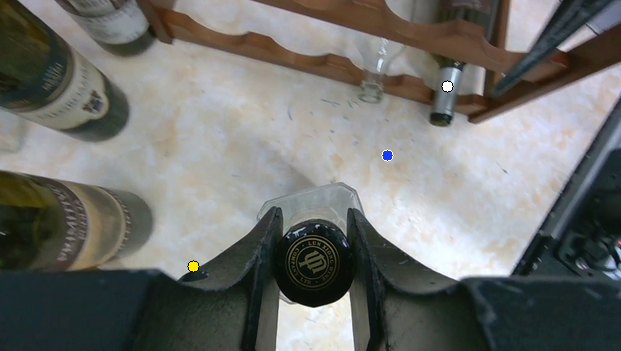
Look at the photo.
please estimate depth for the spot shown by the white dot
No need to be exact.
About 0.39 meters
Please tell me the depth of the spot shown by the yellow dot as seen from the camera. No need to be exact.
About 0.36 meters
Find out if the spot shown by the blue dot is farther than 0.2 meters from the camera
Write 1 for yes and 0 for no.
1
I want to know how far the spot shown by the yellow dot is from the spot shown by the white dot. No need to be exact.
About 0.37 meters
